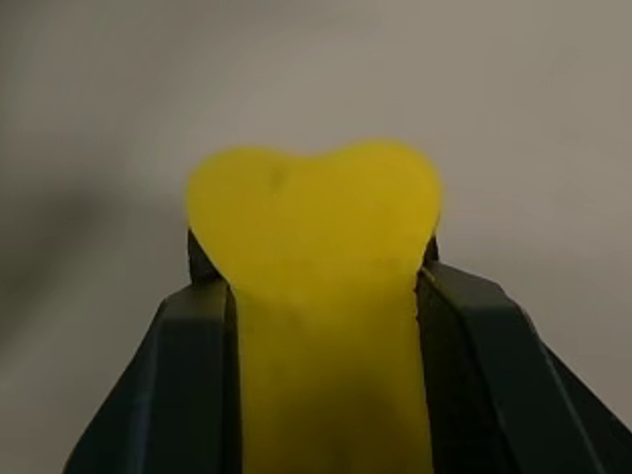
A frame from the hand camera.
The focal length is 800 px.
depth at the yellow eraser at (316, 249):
3.8 inches
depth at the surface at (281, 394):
3.5 inches
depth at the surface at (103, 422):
2.7 inches
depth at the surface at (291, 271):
3.8 inches
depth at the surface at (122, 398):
2.8 inches
